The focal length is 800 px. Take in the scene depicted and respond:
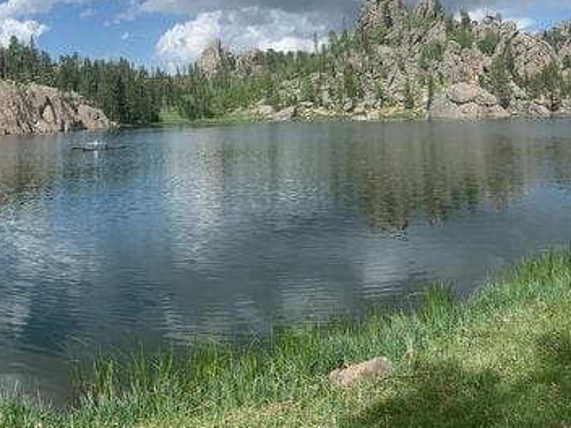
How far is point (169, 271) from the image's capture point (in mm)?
30825

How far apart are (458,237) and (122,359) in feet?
63.5

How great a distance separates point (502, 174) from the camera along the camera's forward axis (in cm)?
6250

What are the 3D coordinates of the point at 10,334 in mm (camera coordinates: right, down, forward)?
(-8033, 3512, 23248)

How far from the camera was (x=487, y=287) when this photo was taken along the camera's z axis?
23842 millimetres

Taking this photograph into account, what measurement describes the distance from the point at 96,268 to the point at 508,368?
21.3 m

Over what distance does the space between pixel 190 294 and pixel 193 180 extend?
38326 mm

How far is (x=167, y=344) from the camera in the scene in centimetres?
2204

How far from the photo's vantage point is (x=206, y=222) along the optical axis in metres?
42.1

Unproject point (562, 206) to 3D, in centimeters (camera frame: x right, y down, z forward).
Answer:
(1524, -44, 4503)

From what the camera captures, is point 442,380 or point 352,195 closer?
point 442,380

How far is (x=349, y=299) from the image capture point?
26.2 m

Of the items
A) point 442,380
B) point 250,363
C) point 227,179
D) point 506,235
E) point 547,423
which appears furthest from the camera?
point 227,179

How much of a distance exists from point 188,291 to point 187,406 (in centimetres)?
1357

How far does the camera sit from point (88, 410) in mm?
14208

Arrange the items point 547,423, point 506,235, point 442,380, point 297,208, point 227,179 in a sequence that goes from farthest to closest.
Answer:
1. point 227,179
2. point 297,208
3. point 506,235
4. point 442,380
5. point 547,423

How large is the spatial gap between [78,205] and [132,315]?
27.6m

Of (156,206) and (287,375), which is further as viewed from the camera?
(156,206)

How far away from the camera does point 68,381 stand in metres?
19.6

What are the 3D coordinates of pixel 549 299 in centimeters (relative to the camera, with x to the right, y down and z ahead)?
(612, 197, 1907)

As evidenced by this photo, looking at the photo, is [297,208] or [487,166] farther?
[487,166]

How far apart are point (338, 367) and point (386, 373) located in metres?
2.41

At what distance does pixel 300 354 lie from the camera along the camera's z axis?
56.5 ft
